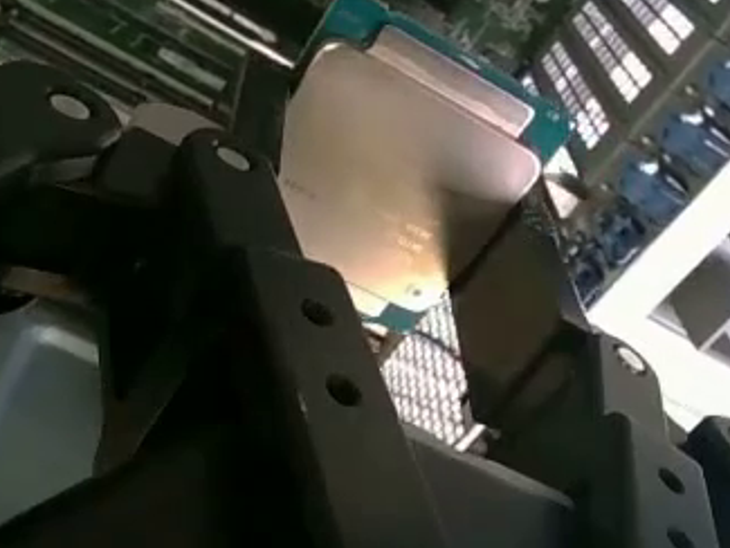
Please identify which of the chip @ x=396, y=174 and the point at x=210, y=176 is nearest the camera.
[1] the point at x=210, y=176
[2] the chip @ x=396, y=174
[1] the point at x=210, y=176
Please identify which of the point at x=356, y=7 and the point at x=21, y=84 is nearest the camera.
[1] the point at x=21, y=84
[2] the point at x=356, y=7
[1] the point at x=21, y=84
Please identify which of the point at x=281, y=135 and the point at x=632, y=510 is nearest the camera.
[1] the point at x=281, y=135
[2] the point at x=632, y=510
[2] the point at x=632, y=510
